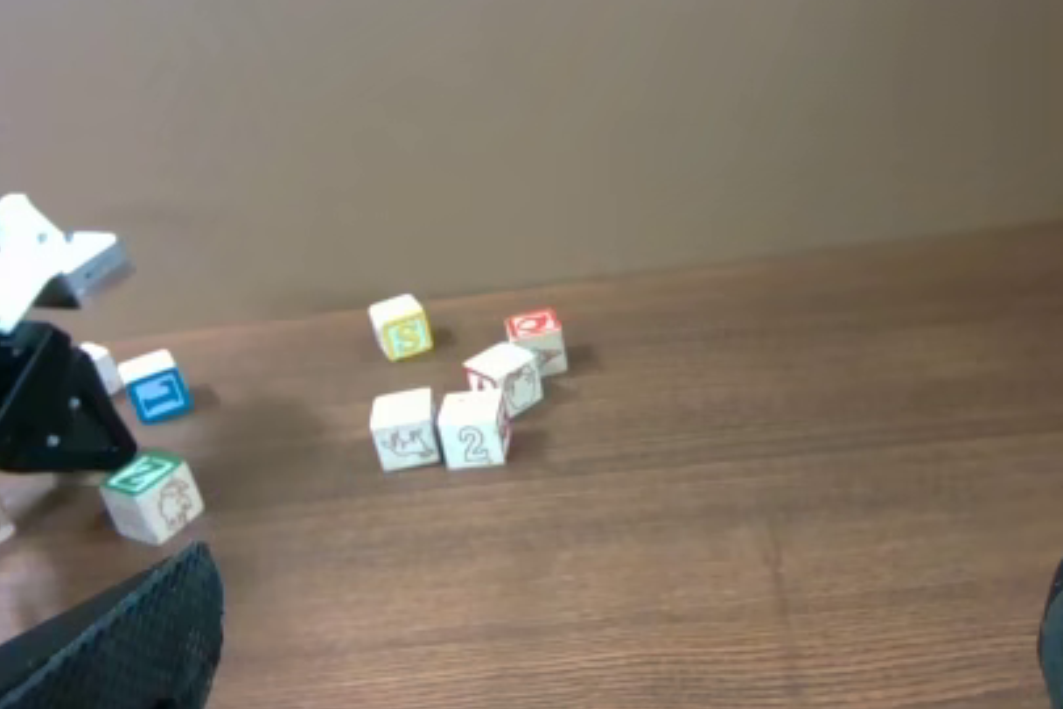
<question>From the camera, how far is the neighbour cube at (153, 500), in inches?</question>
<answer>16.0 inches</answer>
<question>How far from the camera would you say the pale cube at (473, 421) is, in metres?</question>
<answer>0.433 metres</answer>
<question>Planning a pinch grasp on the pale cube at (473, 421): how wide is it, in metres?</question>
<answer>0.035 metres</answer>
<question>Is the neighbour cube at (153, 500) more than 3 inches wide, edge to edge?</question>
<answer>nope</answer>
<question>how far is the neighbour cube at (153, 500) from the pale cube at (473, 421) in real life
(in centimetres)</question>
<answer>15.6 centimetres</answer>
